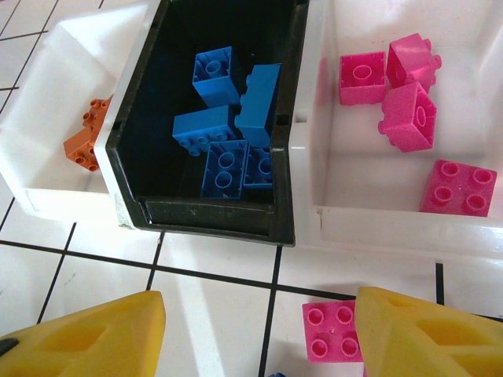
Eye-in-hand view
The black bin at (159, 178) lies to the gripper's left.
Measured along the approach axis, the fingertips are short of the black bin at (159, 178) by 149 millimeters.
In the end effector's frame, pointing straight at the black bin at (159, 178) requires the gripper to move down.
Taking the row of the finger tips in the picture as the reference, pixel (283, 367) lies below it.
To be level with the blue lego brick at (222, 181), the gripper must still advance 142 millimeters.
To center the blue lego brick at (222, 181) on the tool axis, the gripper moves 24 millimeters left and 23 millimeters down.
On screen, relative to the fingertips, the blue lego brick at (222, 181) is higher.
